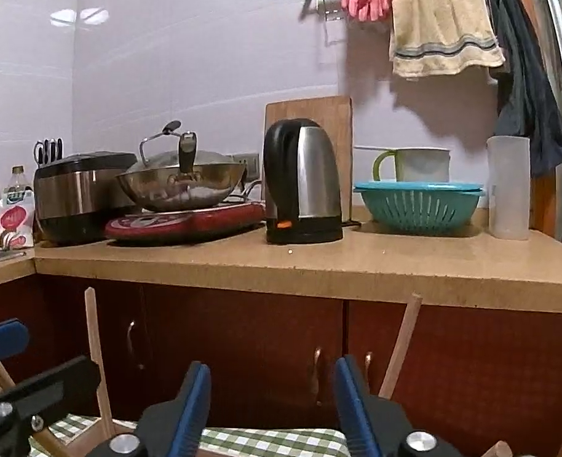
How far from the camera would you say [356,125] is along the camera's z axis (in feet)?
3.294

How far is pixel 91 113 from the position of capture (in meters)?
1.385

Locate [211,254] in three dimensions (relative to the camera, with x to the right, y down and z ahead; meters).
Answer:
(-0.115, 0.043, 0.617)

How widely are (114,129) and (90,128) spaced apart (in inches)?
6.24

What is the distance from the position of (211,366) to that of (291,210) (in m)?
0.303

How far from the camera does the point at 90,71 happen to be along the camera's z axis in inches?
53.89

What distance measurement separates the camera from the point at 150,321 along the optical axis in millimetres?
630

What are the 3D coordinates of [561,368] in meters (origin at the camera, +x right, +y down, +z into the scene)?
(0.383, 0.173, 0.379)

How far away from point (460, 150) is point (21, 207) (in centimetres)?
126.4

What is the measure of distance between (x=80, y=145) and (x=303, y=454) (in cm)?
149.5

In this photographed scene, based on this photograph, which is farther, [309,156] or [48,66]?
[48,66]

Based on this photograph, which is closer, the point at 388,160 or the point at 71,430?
the point at 71,430

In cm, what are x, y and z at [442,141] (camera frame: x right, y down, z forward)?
(42.5, -23.9, 92.0)

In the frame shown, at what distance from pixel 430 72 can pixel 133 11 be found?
1143 mm

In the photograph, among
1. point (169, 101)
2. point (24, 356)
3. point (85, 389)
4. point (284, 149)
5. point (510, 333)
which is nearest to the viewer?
point (85, 389)

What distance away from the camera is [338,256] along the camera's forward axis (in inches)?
21.89

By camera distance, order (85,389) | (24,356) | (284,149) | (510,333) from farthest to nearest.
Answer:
(24,356), (284,149), (510,333), (85,389)

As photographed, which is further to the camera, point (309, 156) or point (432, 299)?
point (309, 156)

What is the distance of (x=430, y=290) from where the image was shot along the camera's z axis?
1.397ft

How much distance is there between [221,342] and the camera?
0.575m

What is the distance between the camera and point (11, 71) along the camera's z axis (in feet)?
3.721

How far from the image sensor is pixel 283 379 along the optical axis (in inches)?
21.27

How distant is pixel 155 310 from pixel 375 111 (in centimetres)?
75.5
